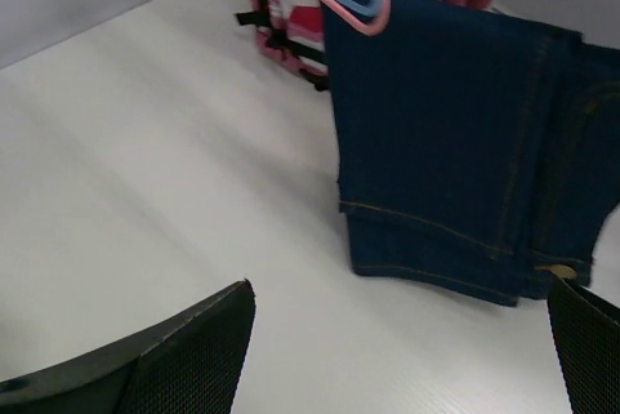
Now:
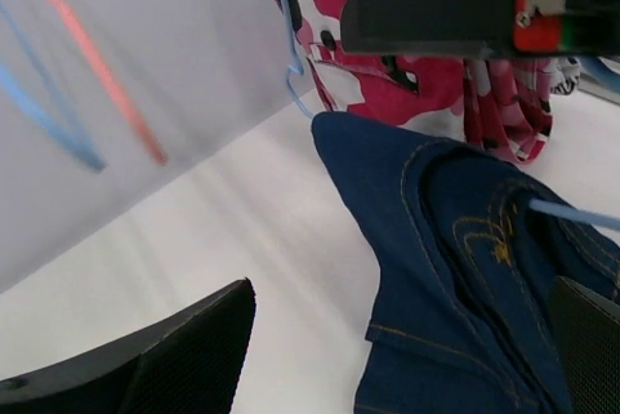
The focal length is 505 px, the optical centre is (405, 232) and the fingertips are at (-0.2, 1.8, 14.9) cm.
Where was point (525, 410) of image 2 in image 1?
[500, 259]
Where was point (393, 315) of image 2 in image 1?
[364, 193]
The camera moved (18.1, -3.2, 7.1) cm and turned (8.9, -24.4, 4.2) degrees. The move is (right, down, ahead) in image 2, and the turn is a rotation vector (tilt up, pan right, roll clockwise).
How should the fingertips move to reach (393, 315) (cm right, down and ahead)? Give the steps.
Match in image 1: (364, 193)
Lens distortion: small
With the camera's turn undone = (364, 193) rotated by (-8.9, 24.4, -4.2) degrees = (587, 268)
Shift in x = 587 - 393 = 194 px
Pixels from centre = 587 - 405 = 182 px
Depth = (focal length * move right - pixels from centre * move ahead) / shift = (505 * 18.1 - 182 * 7.1) / 194 = (9140.5 - 1292.2) / 194 = 7848.3 / 194 = 40.5 cm
Right of the camera = (x - centre x) * depth / focal length = (393 - 405) * 40.5 / 505 = -1.0 cm
Down from the camera = (y - centre y) * depth / focal length = (315 - 232) * 40.5 / 505 = 6.7 cm
From the fingertips = (right, down, depth) - fingertips = (-1.0, 6.7, 40.5) - (-0.2, 1.8, 14.9) = (-0.8, 4.9, 25.6) cm
Would the fingertips close on that exact spot? no
